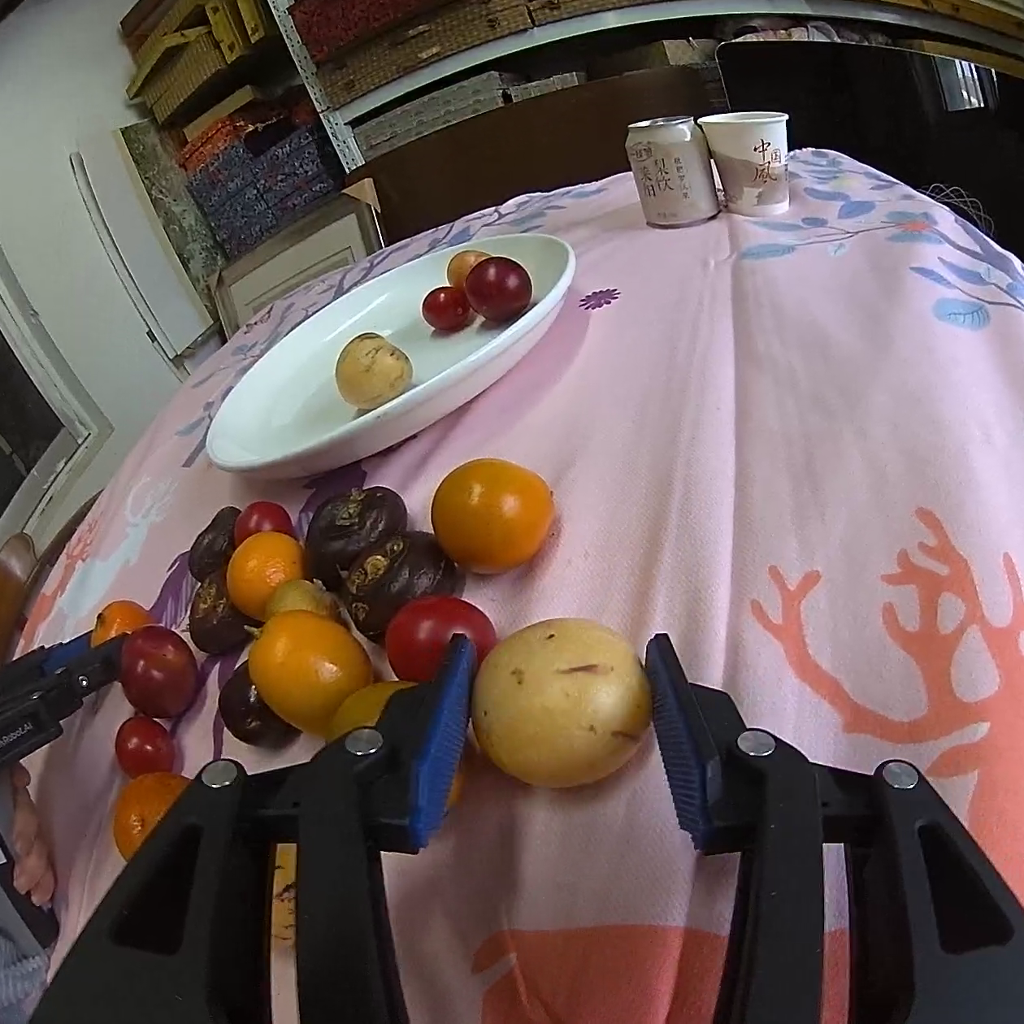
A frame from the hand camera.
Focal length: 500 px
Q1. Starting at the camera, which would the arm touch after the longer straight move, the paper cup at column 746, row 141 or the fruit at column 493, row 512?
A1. The paper cup.

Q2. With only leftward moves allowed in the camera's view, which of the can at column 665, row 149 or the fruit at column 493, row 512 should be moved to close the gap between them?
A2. The can.

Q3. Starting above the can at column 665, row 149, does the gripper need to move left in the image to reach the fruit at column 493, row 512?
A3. Yes.

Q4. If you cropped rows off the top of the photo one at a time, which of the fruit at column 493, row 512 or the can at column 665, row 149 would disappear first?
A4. The can.

